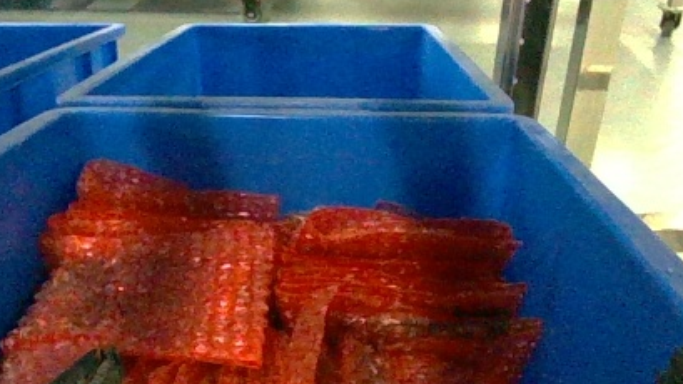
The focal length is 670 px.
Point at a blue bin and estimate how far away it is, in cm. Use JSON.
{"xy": [374, 67], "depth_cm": 92.6}
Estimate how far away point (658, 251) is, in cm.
26.9
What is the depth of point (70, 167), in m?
0.477
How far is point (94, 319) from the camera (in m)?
0.358
